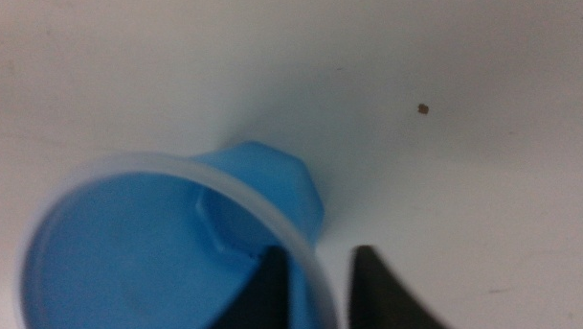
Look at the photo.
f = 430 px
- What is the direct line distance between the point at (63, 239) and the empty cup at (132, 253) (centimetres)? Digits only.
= 2
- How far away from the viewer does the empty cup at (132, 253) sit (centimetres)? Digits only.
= 14
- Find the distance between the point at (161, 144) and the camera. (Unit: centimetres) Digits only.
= 16
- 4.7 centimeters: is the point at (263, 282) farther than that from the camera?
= yes
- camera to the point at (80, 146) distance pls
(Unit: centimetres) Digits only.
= 17
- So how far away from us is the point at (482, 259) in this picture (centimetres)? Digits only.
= 15
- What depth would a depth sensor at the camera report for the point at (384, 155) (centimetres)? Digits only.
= 14
